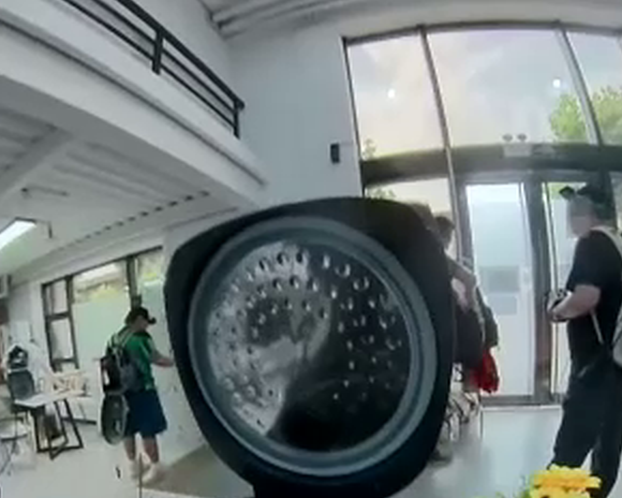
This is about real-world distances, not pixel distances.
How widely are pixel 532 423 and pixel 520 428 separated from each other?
0.189 metres

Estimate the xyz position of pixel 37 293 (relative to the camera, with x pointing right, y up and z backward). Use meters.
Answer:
(-5.029, -0.450, -4.989)

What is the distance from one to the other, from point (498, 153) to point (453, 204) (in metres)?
0.752

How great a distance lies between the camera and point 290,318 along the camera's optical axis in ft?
0.889

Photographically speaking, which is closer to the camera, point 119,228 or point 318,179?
point 318,179

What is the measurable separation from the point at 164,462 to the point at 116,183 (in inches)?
109.46

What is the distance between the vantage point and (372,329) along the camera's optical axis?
0.243 m

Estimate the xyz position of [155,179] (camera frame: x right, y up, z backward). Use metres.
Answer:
(-1.514, 0.750, -3.169)

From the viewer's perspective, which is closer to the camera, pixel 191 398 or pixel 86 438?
pixel 191 398

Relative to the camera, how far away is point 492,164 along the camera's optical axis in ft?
10.643

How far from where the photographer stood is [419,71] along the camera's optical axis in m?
3.648

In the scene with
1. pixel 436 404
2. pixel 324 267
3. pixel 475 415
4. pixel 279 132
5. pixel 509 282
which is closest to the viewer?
pixel 436 404

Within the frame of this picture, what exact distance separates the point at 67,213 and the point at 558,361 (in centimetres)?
563.0

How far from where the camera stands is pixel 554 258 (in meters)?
2.952

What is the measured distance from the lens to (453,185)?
3.317 metres

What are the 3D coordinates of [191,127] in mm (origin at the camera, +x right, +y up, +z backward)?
(-888, 959, -2494)

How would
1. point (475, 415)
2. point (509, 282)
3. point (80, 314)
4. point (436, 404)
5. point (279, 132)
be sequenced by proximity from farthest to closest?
1. point (80, 314)
2. point (279, 132)
3. point (509, 282)
4. point (475, 415)
5. point (436, 404)

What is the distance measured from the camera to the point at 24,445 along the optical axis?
2838 millimetres

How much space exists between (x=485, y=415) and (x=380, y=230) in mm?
3376

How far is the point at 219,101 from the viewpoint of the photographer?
3512 mm

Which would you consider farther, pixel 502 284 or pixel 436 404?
pixel 502 284

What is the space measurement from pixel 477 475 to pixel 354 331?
224.4 cm

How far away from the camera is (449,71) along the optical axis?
356.2 cm
